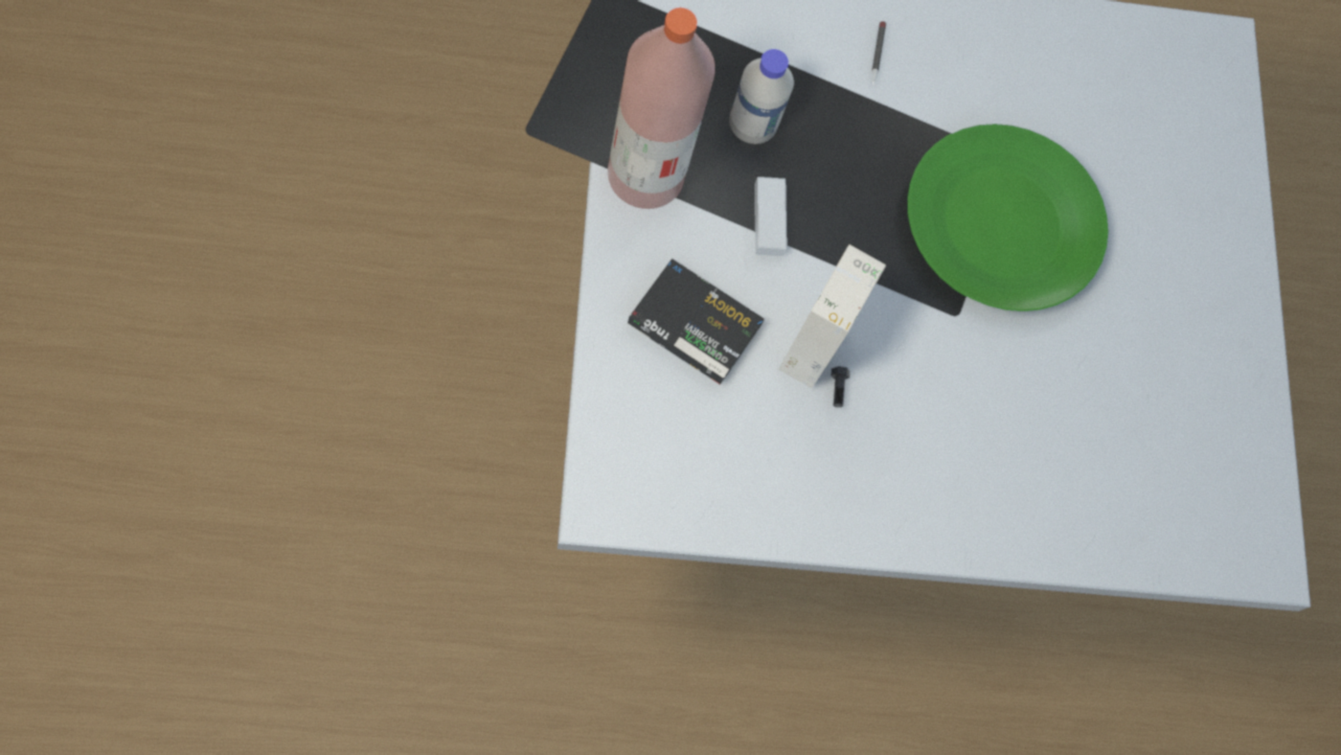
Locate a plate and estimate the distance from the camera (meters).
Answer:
(1008, 217), 1.701 meters

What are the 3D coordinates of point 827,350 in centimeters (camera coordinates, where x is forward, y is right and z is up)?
(150.2, 16.2, 2.8)

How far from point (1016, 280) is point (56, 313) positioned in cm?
162.9

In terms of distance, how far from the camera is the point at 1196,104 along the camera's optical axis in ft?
5.884

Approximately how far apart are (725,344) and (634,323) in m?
0.102

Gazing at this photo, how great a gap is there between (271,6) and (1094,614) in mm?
1841

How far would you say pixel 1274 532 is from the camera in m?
1.613

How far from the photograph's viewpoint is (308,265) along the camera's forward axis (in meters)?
2.534

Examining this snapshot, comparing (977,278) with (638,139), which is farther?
(977,278)

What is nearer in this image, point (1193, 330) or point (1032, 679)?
point (1193, 330)

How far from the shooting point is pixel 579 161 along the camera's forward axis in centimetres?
266.8

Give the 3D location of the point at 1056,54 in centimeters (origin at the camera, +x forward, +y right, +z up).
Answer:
(179.3, 47.6, 39.8)

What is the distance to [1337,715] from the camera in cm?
249.1

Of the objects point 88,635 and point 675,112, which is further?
point 88,635

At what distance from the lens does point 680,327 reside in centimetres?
158.3

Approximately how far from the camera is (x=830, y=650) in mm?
2420

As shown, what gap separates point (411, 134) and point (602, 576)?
880mm

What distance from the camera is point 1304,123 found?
289.7cm
